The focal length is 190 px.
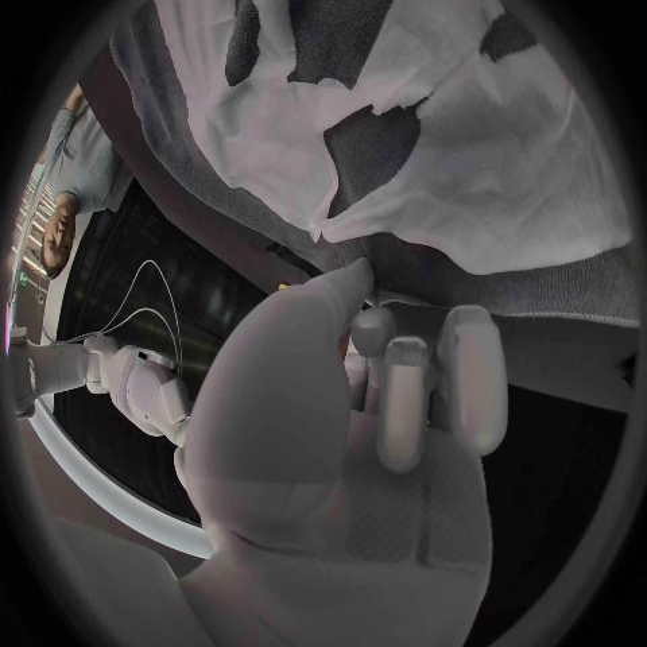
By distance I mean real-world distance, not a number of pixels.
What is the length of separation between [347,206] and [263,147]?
2.02 inches

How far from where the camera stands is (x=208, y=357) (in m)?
0.914

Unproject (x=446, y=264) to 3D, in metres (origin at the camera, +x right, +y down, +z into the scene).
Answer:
(0.066, -0.027, 0.085)

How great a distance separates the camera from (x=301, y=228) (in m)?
0.127

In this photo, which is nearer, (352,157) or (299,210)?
(352,157)

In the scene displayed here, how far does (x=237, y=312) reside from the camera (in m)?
0.970

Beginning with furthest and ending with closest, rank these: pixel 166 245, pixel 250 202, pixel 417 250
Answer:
pixel 166 245 > pixel 250 202 > pixel 417 250

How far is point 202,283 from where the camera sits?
0.856 meters

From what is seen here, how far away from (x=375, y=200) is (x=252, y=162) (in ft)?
0.240

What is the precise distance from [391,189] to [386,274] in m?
0.060

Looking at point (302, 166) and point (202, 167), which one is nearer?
point (302, 166)

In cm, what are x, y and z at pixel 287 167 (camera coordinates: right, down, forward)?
(-2.0, -6.6, 8.1)

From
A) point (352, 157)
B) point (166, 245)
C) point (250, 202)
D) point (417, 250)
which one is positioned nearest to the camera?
point (352, 157)

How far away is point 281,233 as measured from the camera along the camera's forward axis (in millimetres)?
152

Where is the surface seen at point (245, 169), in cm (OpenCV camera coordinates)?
(-5.0, -8.0, 9.3)

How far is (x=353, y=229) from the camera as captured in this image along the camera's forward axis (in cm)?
9.7

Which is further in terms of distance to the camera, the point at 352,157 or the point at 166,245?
the point at 166,245

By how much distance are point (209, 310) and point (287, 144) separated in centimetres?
103.0

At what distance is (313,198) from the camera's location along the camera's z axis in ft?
0.309

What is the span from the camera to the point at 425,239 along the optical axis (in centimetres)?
7.6

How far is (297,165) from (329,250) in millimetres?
64

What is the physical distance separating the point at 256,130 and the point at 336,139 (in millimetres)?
40

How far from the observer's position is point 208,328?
2.936 ft
